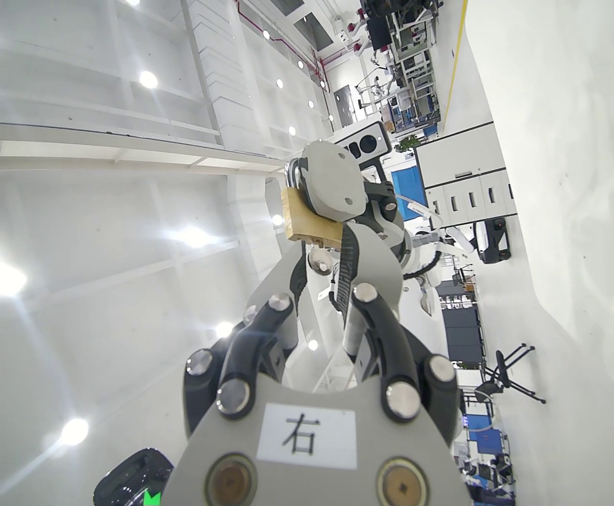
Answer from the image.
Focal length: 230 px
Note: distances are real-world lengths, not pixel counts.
> From pixel (x=337, y=202), how far is pixel (x=486, y=165)?
Straight line: 2.00 meters.
> Pixel (x=486, y=165): how much farther than pixel (x=541, y=121)?
It's 1.34 meters deeper.
> Tell me the distance between the camera and pixel (x=432, y=168).
The camera is 1.79 meters from pixel (x=432, y=168).
> For pixel (x=330, y=115) and pixel (x=106, y=182), which is farther from the camera?
Pixel (x=330, y=115) is the farther one.
> Between pixel (x=432, y=168) and pixel (x=541, y=121), how far is it?
Looks like 1.69 meters.
> In this picture, how far from the camera is pixel (x=337, y=202)?
Depth: 0.14 meters.
> What distance is pixel (x=97, y=257) from the camera at?
Somewhere near 3.31 meters.
> Please compute the straight-line distance between pixel (x=97, y=257) and pixel (x=106, y=182).
Straight line: 1.20 meters.
